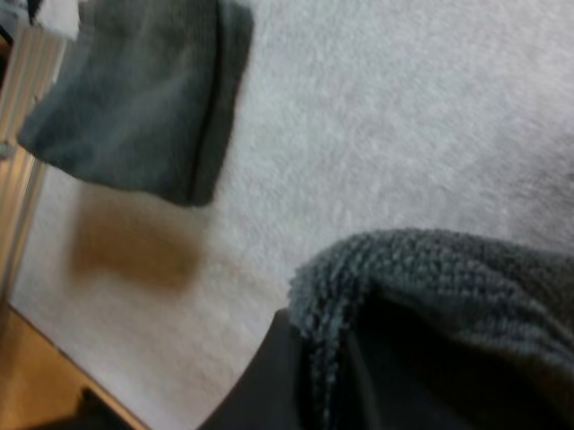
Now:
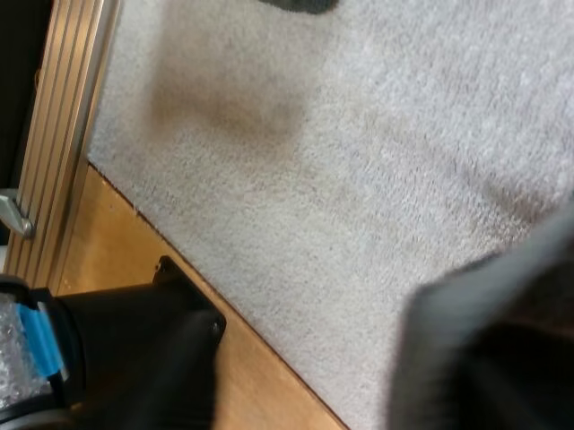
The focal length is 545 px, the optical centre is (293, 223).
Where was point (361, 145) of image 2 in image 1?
[237, 296]
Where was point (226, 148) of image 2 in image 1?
[135, 297]
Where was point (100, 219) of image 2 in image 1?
[22, 358]
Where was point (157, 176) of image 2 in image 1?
[76, 319]
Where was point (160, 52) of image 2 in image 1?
[78, 222]
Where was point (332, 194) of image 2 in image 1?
[219, 332]
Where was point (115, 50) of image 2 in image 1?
[36, 218]
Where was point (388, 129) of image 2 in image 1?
[254, 286]
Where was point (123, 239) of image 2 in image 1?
[45, 374]
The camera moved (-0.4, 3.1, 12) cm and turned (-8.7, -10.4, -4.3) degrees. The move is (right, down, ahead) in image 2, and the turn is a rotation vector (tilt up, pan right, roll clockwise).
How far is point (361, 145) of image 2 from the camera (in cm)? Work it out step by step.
Match in image 1: (237, 296)
Lens distortion: small
With the camera's turn undone = (237, 296) rotated by (8.7, 10.4, 4.3) degrees = (334, 212)
Parallax in y = 212 − 145 = 67 px
Pixels from centre = 212 − 223 = -11 px
Depth = (focal length × move down − pixels from centre × move ahead) / parallax = (545 × 3.1 − (-11) × 12) / 67 = (1689.5 − (-132)) / 67 = 1821.5 / 67 = 27.2 cm
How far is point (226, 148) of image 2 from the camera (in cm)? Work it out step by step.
Match in image 1: (135, 297)
Lens distortion: small
With the camera's turn undone = (135, 297) rotated by (8.7, 10.4, 4.3) degrees = (237, 205)
Parallax in y = 205 − 148 = 57 px
Pixels from centre = 205 − 223 = -18 px
Depth = (focal length × move down − pixels from centre × move ahead) / parallax = (545 × 3.1 − (-18) × 12) / 57 = (1689.5 − (-216)) / 57 = 1905.5 / 57 = 33.4 cm
